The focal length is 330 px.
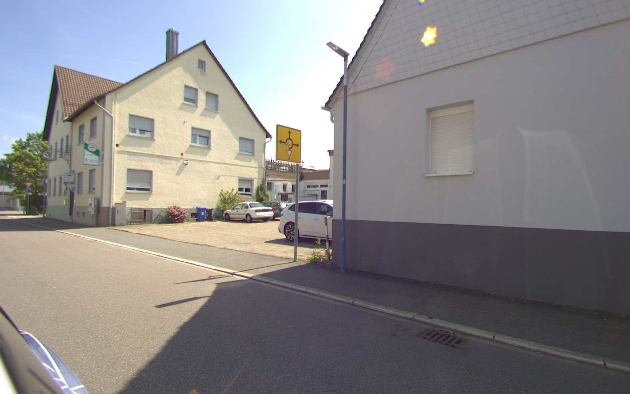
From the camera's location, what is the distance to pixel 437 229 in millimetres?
6081

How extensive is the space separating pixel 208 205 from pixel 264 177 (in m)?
6.03

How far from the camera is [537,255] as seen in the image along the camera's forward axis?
5.00 meters

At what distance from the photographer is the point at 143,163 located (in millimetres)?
22275

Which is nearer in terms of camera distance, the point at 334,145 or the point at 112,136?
the point at 334,145

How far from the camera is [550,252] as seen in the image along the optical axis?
490cm

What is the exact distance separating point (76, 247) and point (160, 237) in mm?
3554

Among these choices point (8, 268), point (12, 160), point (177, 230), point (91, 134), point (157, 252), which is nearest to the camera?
point (8, 268)

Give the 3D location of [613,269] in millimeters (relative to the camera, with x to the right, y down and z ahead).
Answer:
(4117, 966, 4436)

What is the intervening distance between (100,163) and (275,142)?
18.0 metres

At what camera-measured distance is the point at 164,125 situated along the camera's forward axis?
23.4 m

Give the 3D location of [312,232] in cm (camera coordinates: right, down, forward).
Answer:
(9, 129, 1188)

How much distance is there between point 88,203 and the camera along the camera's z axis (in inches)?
892

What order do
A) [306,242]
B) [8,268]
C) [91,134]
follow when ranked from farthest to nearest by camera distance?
1. [91,134]
2. [306,242]
3. [8,268]

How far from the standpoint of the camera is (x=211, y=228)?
19.1 metres

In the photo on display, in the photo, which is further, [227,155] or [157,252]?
[227,155]

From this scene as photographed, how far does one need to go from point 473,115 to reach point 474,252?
2.40m

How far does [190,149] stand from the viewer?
24.7 m

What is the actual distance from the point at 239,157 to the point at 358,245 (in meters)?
22.3

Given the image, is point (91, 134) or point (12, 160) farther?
point (12, 160)

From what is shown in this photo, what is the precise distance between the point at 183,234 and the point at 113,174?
848 cm

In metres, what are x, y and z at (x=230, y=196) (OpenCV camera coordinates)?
(-6.22, 0.04, 25.66)

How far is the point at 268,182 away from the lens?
3092 cm
